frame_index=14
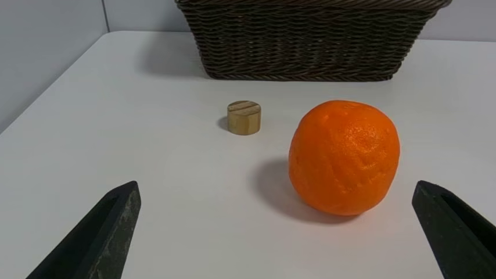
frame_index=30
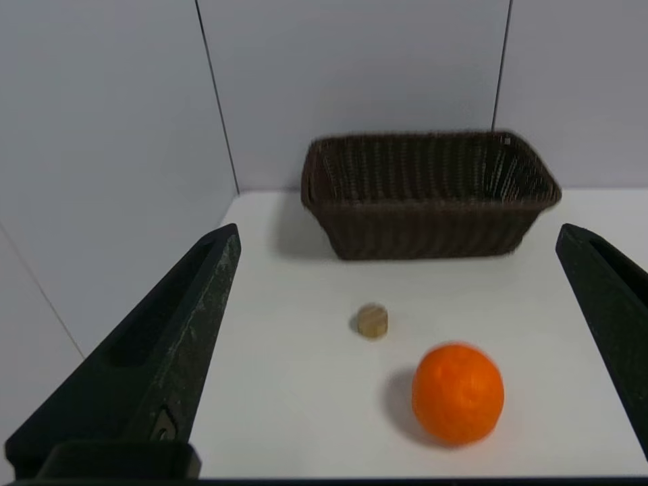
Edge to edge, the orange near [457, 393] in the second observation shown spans 2.8 inches.
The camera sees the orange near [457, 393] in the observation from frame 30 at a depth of 12.6 inches.
